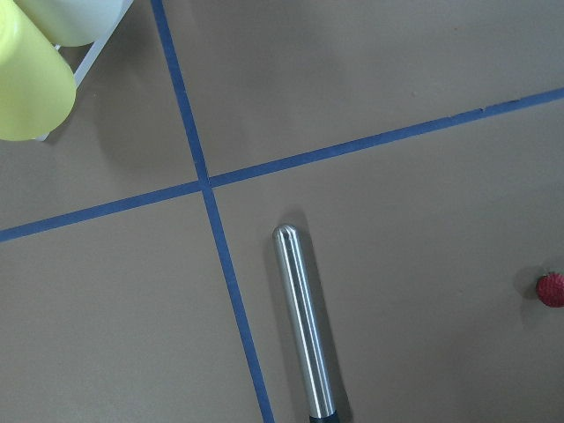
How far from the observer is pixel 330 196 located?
14.75 inches

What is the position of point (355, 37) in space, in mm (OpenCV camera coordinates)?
(66, -159, 369)

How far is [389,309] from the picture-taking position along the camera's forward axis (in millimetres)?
382

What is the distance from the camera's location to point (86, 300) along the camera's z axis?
367mm

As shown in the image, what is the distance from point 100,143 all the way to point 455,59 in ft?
1.076

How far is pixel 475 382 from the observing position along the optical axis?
389 millimetres

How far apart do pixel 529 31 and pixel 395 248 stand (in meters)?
0.236

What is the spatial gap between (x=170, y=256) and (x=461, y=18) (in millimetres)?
341

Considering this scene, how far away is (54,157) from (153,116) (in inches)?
3.70

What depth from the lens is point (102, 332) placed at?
36.9cm

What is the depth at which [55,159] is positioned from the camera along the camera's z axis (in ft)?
1.181

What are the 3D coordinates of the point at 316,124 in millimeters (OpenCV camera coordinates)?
(31, -81, 371)

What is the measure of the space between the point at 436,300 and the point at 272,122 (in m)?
0.224

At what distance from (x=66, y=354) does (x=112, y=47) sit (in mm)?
277

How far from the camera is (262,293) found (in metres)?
0.375

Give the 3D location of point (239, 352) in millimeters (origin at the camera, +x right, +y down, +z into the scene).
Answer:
(-40, 128, 376)

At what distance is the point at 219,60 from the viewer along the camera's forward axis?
36.4 centimetres

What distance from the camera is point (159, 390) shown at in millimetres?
374
